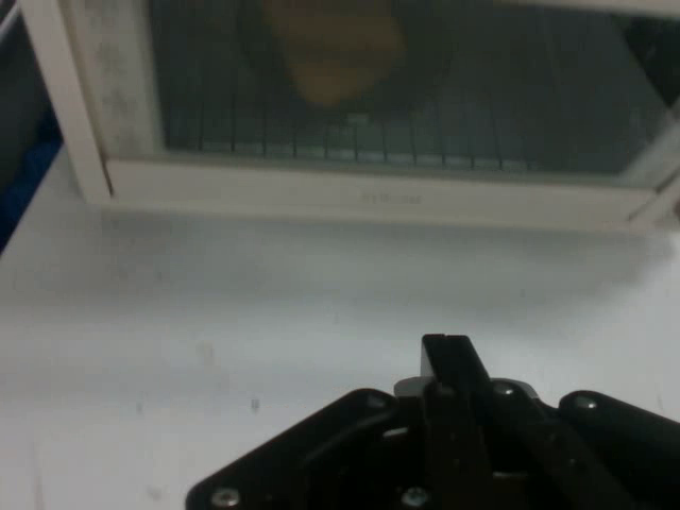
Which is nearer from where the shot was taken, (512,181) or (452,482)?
(452,482)

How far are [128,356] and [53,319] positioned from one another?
59mm

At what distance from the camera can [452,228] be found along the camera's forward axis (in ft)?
1.779

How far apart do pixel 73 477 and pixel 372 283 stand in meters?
0.247

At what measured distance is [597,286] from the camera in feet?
1.765

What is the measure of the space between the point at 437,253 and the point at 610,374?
0.532 feet

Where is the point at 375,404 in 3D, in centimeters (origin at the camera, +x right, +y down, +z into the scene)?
(0.7, 3.1, 13.2)

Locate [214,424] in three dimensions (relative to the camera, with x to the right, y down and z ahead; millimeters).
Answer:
(-86, 116, 439)

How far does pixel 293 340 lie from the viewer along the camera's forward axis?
1.557 feet

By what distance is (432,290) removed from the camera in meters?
0.512

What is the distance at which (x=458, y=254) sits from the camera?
53.1 cm

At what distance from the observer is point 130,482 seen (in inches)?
16.32

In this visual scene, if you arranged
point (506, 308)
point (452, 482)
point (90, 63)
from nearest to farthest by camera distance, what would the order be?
point (452, 482) < point (90, 63) < point (506, 308)

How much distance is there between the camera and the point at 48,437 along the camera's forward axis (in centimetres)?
41.9

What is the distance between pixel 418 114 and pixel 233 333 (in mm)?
221

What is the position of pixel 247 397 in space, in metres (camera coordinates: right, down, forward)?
(-0.066, 0.101, 0.451)

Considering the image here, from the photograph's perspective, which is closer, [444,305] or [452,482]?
[452,482]

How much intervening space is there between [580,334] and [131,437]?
0.345 metres

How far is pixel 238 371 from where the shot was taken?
458 mm

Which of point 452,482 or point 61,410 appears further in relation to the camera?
point 61,410

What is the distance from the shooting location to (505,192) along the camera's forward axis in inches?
19.11

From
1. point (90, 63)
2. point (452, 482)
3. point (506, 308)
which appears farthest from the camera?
point (506, 308)

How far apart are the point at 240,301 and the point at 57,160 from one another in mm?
188
